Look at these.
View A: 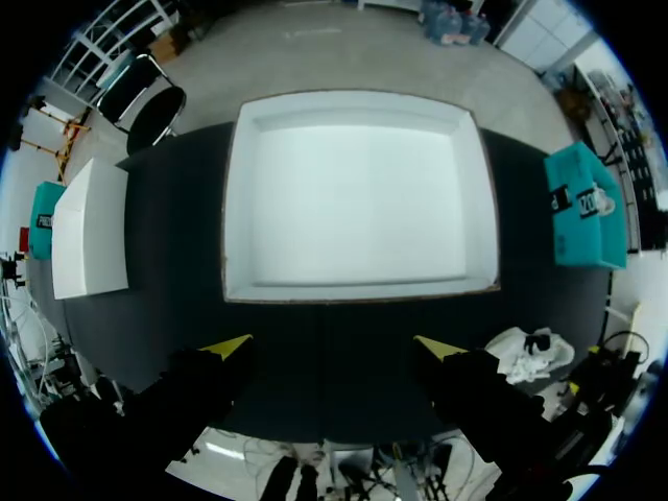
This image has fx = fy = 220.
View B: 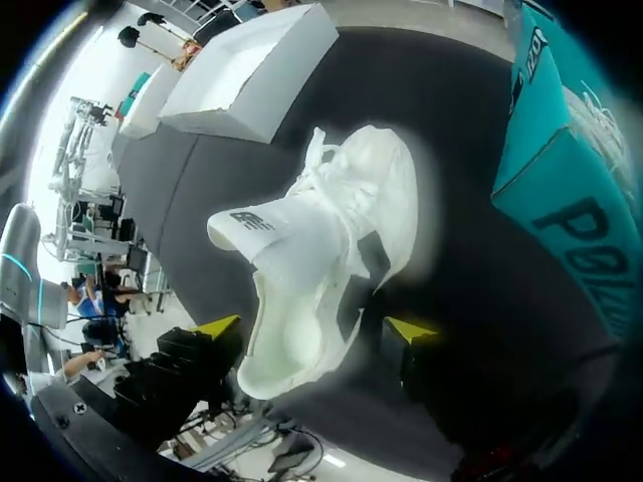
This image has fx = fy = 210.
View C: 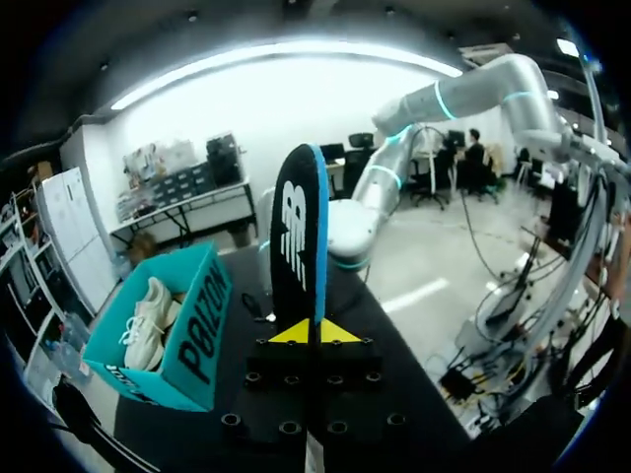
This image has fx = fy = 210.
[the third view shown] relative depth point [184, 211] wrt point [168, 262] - 211.3 centimetres
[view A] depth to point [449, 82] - 72.8 centimetres
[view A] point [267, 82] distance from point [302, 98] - 72.8 centimetres
